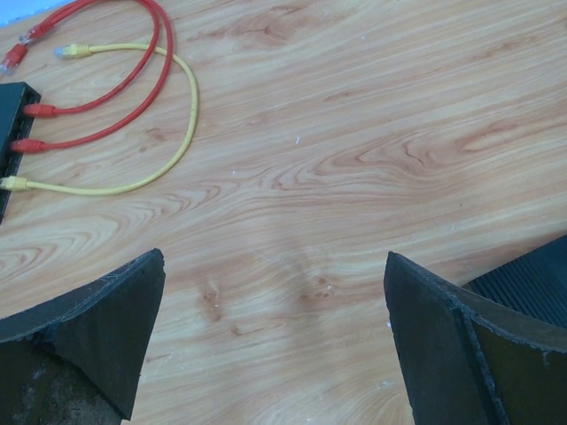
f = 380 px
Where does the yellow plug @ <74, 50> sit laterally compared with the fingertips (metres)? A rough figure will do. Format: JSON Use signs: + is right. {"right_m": -0.23}
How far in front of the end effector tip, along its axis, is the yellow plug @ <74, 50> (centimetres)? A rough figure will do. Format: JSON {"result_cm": 34}
